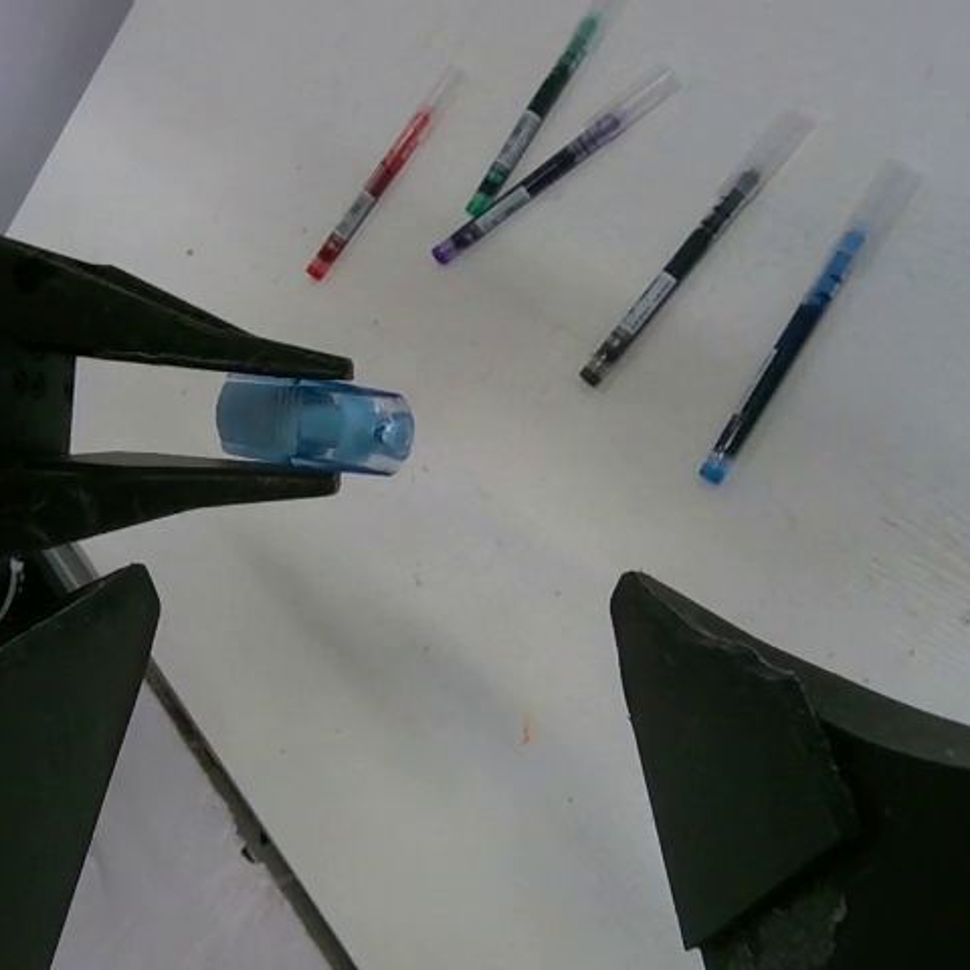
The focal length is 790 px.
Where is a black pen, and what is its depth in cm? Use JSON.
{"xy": [783, 140], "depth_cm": 33.8}
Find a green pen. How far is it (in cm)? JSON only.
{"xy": [548, 100], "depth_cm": 40.3}
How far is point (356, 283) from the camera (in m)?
0.457
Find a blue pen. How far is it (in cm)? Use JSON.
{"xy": [894, 182], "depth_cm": 31.0}
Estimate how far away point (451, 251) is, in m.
0.418
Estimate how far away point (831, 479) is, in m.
0.302
